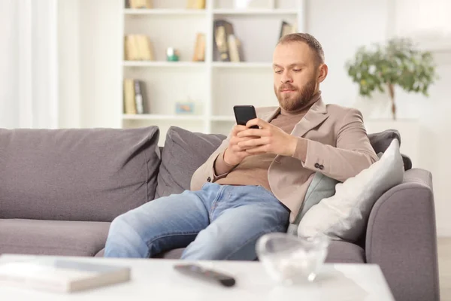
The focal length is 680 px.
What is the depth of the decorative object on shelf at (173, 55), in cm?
513.7
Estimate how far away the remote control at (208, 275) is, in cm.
136.6
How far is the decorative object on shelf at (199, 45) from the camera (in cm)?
510.9
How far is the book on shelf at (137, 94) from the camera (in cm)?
513.7
